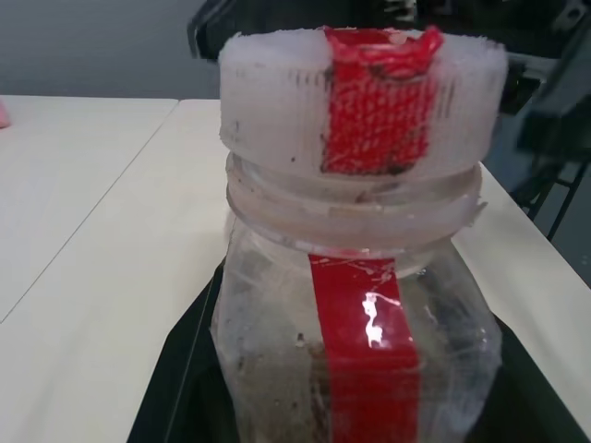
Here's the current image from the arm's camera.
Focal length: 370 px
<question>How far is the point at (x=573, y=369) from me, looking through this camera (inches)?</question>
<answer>8.1</answer>
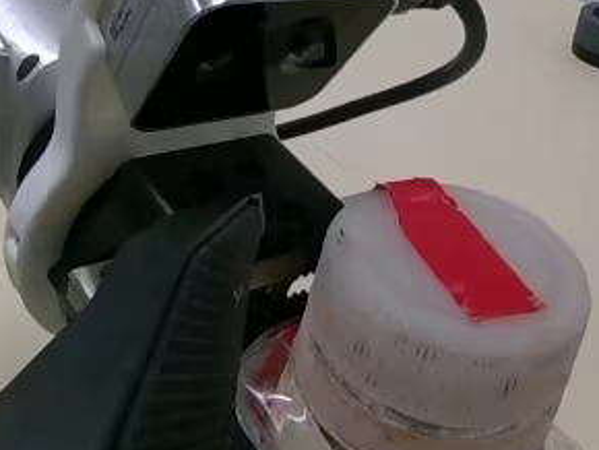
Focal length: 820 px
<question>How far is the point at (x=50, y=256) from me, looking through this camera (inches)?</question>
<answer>7.4</answer>
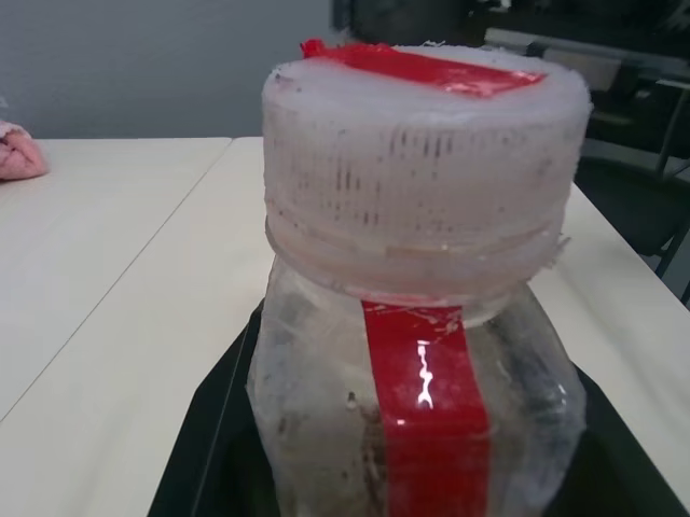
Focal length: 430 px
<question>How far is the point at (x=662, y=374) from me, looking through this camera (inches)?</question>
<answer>9.4</answer>
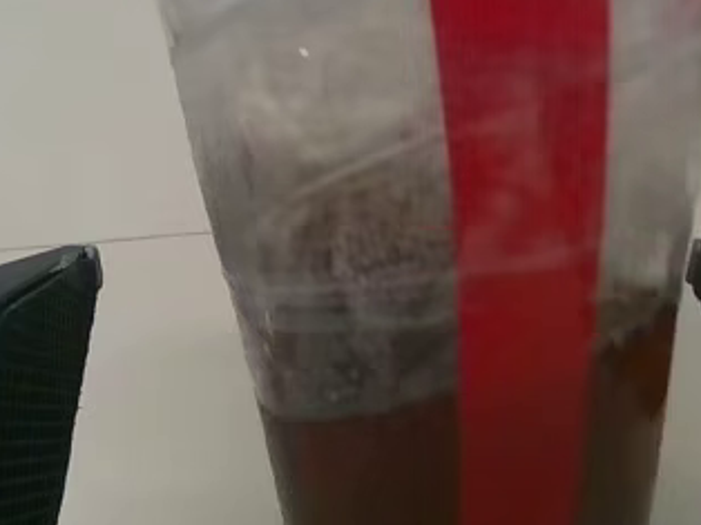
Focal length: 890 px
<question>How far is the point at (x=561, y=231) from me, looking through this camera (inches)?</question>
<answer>3.0</answer>
